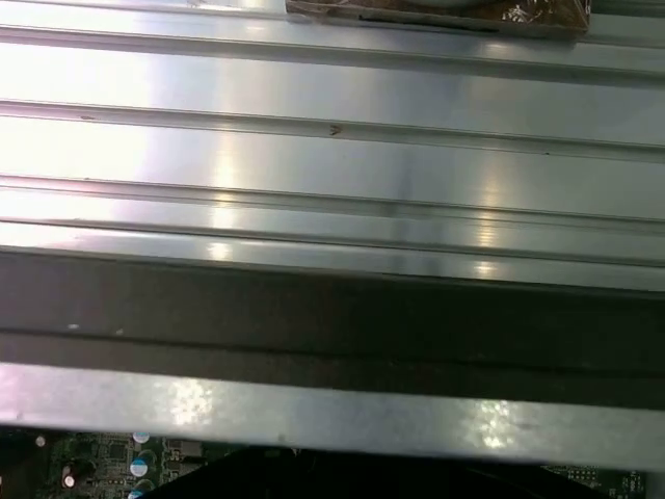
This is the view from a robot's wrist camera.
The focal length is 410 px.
Distance of point 265,47 from the lens in centimetres? Leave out the unit. Answer: 22.0
how far point 265,47 from point 576,234
(Unit: centimetres) Leave out the unit. Answer: 19.8
If I'm looking through this camera, how far away is point 275,236 in centimetres? Leave out the unit. Answer: 22.6
What's the depth of point 615,256 in this frame in centimetres? Leave out the unit. Answer: 22.6
From point 615,256, how far is point 590,172 in centimetres? Leave out the unit. Answer: 4.9
What depth would a depth sensor at the camera report for point 106,38 in centimetres? Leave out the unit. Answer: 21.9
Checking: how far is point 576,234 from my camera right now in centimetres? Leave out the unit. Answer: 22.5
